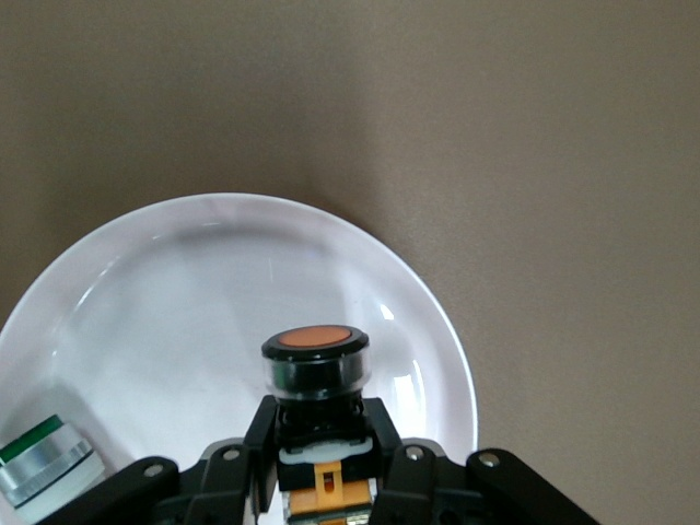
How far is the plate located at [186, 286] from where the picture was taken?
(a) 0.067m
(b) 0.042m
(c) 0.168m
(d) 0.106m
c

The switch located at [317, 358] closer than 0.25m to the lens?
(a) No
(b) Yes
b

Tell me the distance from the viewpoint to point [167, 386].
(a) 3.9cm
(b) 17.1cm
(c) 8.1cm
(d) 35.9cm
b

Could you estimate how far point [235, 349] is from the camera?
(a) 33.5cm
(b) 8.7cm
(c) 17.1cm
c

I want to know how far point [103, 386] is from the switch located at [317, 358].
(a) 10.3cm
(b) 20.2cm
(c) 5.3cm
a

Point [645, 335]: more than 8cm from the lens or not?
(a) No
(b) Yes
b

